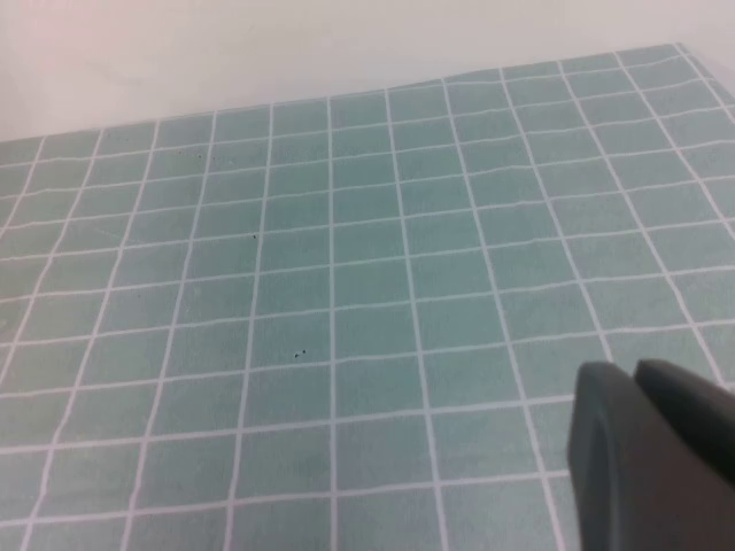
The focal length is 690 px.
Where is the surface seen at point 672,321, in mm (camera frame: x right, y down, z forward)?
(172, 21, 383)

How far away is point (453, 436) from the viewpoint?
1.128 ft

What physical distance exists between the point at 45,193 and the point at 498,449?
41.7 cm

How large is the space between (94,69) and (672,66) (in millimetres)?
487

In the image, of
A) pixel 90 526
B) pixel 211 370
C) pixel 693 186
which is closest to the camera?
pixel 90 526

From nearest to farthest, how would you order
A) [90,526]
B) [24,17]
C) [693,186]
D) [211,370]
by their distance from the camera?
[90,526], [211,370], [693,186], [24,17]

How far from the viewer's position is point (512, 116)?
561 mm

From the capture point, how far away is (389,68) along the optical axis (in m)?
0.612

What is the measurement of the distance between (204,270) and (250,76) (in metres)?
0.225

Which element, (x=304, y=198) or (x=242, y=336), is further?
(x=304, y=198)

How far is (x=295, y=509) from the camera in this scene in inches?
12.79

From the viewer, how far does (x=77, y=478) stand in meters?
0.353

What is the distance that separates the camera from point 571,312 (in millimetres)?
396

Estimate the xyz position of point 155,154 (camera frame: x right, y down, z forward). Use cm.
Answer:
(-17.0, -10.8, 58.4)

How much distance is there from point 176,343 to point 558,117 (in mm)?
343

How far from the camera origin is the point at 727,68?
0.610 m

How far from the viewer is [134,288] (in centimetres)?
45.7

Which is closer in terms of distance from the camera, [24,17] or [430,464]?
[430,464]

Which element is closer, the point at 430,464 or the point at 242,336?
the point at 430,464

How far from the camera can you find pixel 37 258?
0.495m

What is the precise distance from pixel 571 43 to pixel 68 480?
520 mm

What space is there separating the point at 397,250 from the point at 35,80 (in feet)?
1.205

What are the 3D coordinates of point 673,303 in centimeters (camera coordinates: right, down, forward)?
(17.6, 1.1, 39.2)
